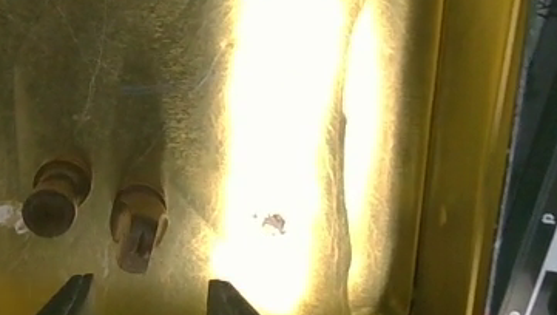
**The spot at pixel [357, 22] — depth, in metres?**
Around 0.194 metres.

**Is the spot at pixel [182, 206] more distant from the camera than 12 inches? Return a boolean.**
False

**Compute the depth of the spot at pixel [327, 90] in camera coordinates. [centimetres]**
Around 19.7 centimetres.

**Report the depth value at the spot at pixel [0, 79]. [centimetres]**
Around 18.1 centimetres.

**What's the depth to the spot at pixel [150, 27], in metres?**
Around 0.184 metres.

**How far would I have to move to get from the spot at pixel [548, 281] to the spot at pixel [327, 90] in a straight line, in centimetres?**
Around 8.8 centimetres.

